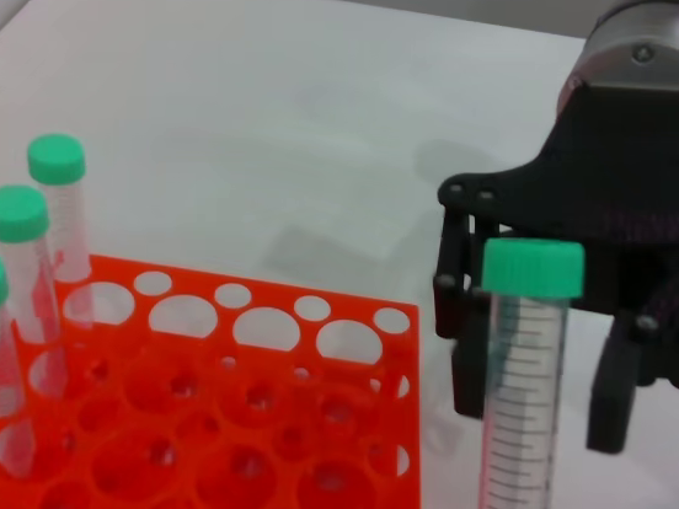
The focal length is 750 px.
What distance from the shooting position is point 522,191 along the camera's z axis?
0.846ft

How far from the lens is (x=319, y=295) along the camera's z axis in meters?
0.342

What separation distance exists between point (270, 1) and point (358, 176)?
27.9cm

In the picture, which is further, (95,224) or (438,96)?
(438,96)

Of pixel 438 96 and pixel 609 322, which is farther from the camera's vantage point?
pixel 438 96

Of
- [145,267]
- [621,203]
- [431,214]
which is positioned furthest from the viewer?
[431,214]

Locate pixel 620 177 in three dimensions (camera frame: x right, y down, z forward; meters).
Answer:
(0.093, -0.026, 0.254)

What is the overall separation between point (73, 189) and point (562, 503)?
25.4 centimetres

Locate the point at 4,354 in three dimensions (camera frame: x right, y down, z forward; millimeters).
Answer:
(-115, 34, 255)

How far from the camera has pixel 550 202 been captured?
0.251m

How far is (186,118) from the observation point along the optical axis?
54.1cm

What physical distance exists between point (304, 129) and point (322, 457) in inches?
12.65

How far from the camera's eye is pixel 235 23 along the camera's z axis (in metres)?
0.667

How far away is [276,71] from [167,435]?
398 millimetres

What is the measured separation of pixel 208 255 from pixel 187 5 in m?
0.338

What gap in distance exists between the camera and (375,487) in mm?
272

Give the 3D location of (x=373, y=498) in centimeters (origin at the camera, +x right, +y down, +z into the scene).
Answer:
(1.2, 8.9, 27.3)

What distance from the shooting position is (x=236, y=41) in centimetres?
64.3

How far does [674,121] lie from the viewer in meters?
0.274

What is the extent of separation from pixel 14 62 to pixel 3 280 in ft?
1.269

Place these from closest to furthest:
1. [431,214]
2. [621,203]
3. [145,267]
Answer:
1. [621,203]
2. [145,267]
3. [431,214]

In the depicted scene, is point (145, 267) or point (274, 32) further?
point (274, 32)

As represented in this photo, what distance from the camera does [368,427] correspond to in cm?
30.6
